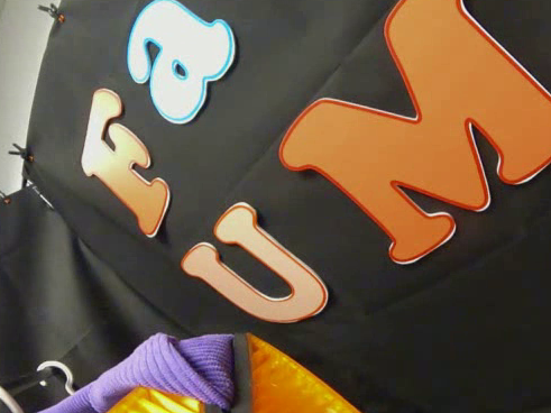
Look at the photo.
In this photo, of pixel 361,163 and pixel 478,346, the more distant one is pixel 478,346.
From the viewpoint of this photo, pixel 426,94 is 420 millimeters away.
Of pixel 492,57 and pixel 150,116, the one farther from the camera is pixel 150,116.
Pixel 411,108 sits 441 millimeters from the camera.
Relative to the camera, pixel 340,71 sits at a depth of 459 millimeters.
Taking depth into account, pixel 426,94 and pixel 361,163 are 149 millimeters apart.
